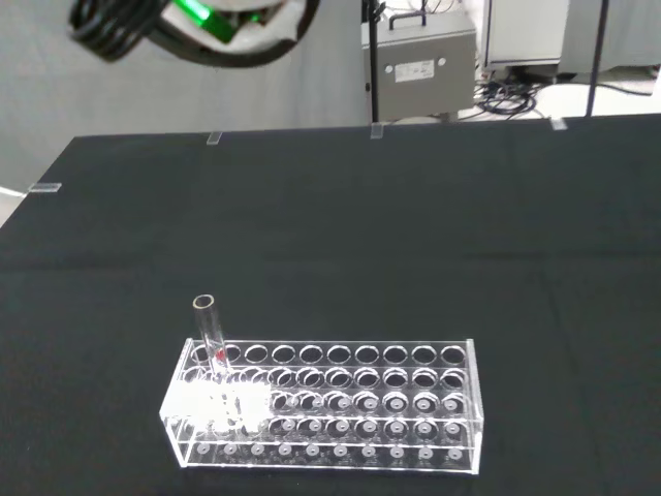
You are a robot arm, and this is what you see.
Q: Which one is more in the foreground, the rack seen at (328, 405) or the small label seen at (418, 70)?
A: From the camera's viewpoint, the closer of the rack seen at (328, 405) and the small label seen at (418, 70) is the rack.
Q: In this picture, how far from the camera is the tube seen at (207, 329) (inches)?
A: The distance between the lens and the tube seen at (207, 329) is 19.4 in.
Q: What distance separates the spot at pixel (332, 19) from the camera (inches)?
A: The distance from the camera to the spot at pixel (332, 19) is 58.0 in.
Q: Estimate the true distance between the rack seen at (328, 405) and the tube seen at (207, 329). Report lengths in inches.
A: The tube seen at (207, 329) lies at a distance from the rack seen at (328, 405) of about 4.9 in.
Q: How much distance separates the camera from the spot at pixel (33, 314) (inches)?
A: Measured from the camera, the spot at pixel (33, 314) is 28.0 in away.
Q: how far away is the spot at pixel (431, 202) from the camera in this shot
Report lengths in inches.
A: In this image, the depth of the spot at pixel (431, 202) is roughly 32.3 in.
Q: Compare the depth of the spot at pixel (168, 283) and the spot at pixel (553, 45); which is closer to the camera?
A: For the spot at pixel (168, 283) versus the spot at pixel (553, 45), closer to the camera is the spot at pixel (168, 283).
